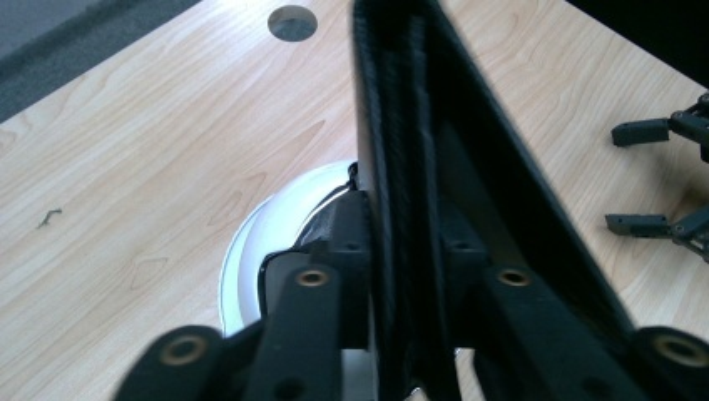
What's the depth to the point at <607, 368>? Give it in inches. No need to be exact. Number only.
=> 2
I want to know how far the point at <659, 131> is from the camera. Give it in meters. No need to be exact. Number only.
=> 0.31
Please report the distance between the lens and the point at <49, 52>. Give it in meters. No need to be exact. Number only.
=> 1.01
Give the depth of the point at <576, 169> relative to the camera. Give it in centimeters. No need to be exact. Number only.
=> 33
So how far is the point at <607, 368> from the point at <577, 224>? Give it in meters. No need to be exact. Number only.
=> 0.30
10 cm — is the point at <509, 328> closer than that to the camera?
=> Yes.
